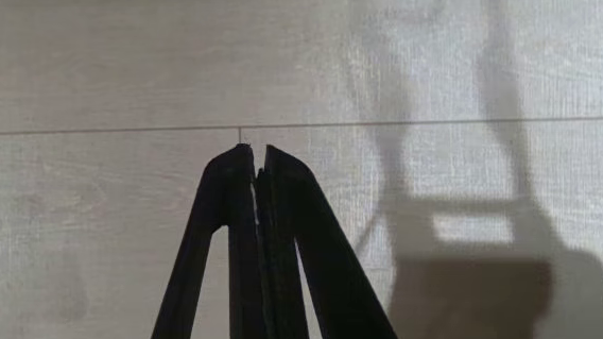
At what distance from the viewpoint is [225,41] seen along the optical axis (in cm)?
58.9

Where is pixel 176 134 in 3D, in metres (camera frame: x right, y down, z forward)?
(-0.106, -0.030, 0.578)

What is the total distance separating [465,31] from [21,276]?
1.406 feet

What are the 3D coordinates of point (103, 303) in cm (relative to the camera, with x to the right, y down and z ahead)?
(-16.6, 11.2, 55.9)

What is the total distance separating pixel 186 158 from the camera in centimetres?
57.8

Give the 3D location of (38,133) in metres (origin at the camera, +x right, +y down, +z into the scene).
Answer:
(-0.223, -0.032, 0.563)

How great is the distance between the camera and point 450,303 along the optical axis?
59.9cm

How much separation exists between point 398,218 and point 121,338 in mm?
254

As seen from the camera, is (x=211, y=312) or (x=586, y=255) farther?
(x=586, y=255)

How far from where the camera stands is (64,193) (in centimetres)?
56.2

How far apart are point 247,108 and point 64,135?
157mm

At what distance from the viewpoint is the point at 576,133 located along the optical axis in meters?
0.62

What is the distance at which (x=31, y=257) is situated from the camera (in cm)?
55.4

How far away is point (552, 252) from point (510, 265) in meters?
0.04

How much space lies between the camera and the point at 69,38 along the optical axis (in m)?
0.57

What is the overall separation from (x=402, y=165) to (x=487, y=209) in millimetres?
80

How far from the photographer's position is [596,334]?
0.61 metres

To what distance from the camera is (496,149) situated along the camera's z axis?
613mm

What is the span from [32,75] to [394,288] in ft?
1.17
